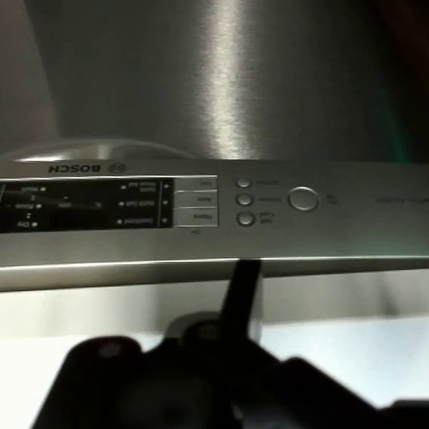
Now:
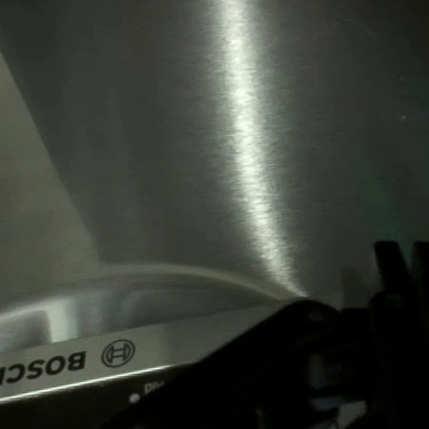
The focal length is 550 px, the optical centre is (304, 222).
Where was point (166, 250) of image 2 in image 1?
[146, 133]
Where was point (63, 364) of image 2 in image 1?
[88, 168]
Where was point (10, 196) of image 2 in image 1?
[52, 91]
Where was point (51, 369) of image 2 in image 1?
[83, 169]
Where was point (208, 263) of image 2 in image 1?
[169, 142]
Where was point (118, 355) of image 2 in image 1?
[117, 169]
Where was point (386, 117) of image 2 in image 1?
[295, 82]
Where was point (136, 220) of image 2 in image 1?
[130, 116]
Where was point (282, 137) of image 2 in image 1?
[227, 84]
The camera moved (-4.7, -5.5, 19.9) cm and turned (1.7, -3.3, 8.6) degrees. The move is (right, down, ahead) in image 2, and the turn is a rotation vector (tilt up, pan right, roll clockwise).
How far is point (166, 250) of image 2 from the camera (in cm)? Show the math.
In image 1: (146, 133)
Lens distortion: small
With the camera's turn undone = (146, 133) rotated by (-1.7, 3.3, -8.6) degrees = (170, 173)
Disparity in y = 173 - 250 = -77 px
Pixels from centre = 173 - 222 = -49 px
Depth = (focal length * move down - pixels from centre * move ahead) / disparity = (550 * (-5.5) - (-49) * 19.9) / (-77) = (-3025 - (-975.1)) / (-77) = -2049.9 / (-77) = 26.6 cm
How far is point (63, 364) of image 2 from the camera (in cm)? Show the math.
In image 1: (88, 168)
Lens distortion: small
With the camera's turn undone = (88, 168) rotated by (-1.7, 3.3, -8.6) degrees = (120, 215)
Disparity in y = 215 - 364 = -149 px
Pixels from centre = 215 - 222 = -7 px
Depth = (focal length * move down - pixels from centre * move ahead) / disparity = (550 * (-5.5) - (-7) * 19.9) / (-149) = (-3025 - (-139.3)) / (-149) = -2885.7 / (-149) = 19.4 cm
